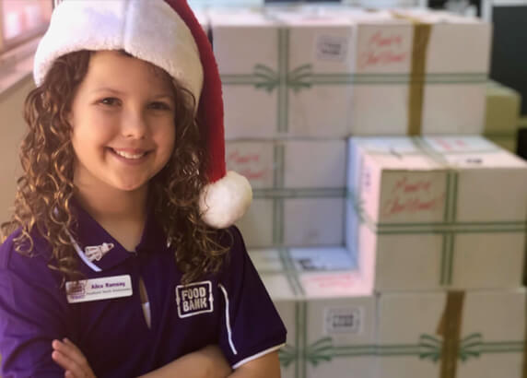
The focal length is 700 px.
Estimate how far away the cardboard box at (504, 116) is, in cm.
235.7
